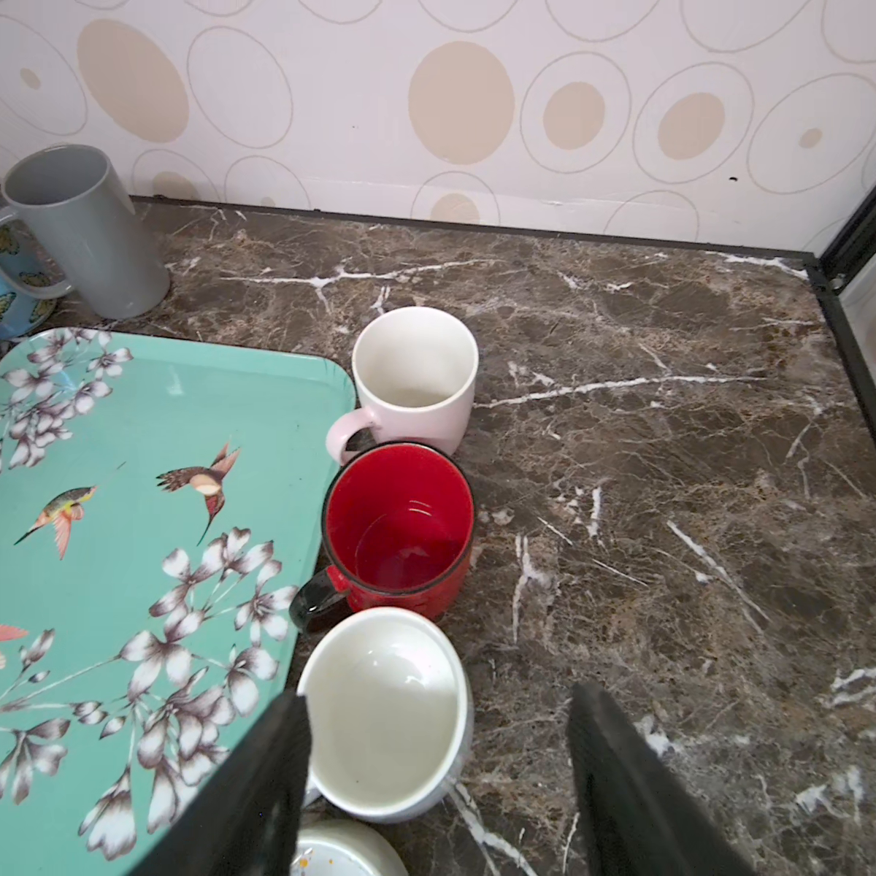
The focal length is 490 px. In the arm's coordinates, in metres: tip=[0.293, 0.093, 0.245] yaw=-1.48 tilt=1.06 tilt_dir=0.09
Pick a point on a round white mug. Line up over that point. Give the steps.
Round white mug: at (384, 712)
Going straight down, the gripper lands at: (439, 759)
Offset right in the image ≈ -0.026 m
Offset up in the image ≈ 0.018 m
Image right, in the arm's axes = (cos(yaw), sin(yaw)) = (cos(-1.48), sin(-1.48)) = (0.091, -0.996)
Image up, in the arm's axes = (-sin(yaw), cos(yaw)) = (0.996, 0.091)
Move = offset right · image right + offset up · image up = -0.026 · (0.091, -0.996) + 0.018 · (0.996, 0.091) = (0.016, 0.028) m
New position = tip + move = (0.293, 0.093) + (0.016, 0.028) = (0.309, 0.121) m
Length of the move = √(0.016² + 0.028²) = 0.032 m
Already lined up (within 0.02 m)? 0.032 ≥ 0.02, so no
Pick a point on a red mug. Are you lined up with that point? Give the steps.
Red mug: at (398, 523)
Going straight down, the gripper lands at: (439, 759)
Offset right in the image ≈ -0.028 m
Offset up in the image ≈ 0.132 m
Image right, in the arm's axes = (cos(yaw), sin(yaw)) = (cos(-1.48), sin(-1.48)) = (0.091, -0.996)
Image up, in the arm's axes = (-sin(yaw), cos(yaw)) = (0.996, 0.091)
Move = offset right · image right + offset up · image up = -0.028 · (0.091, -0.996) + 0.132 · (0.996, 0.091) = (0.129, 0.040) m
New position = tip + move = (0.293, 0.093) + (0.129, 0.040) = (0.422, 0.133) m
Length of the move = √(0.129² + 0.040²) = 0.135 m
Lined up (within 0.02 m)? 0.135 ≥ 0.02, so no
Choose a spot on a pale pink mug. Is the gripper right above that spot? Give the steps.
Pale pink mug: at (415, 378)
Going straight down, the gripper lands at: (439, 759)
Offset right in the image ≈ -0.018 m
Offset up in the image ≈ 0.222 m
Image right, in the arm's axes = (cos(yaw), sin(yaw)) = (cos(-1.48), sin(-1.48)) = (0.091, -0.996)
Image up, in the arm's axes = (-sin(yaw), cos(yaw)) = (0.996, 0.091)
Move = offset right · image right + offset up · image up = -0.018 · (0.091, -0.996) + 0.222 · (0.996, 0.091) = (0.219, 0.038) m
New position = tip + move = (0.293, 0.093) + (0.219, 0.038) = (0.512, 0.131) m
Length of the move = √(0.219² + 0.038²) = 0.222 m
Lined up (within 0.02 m)? 0.222 ≥ 0.02, so no
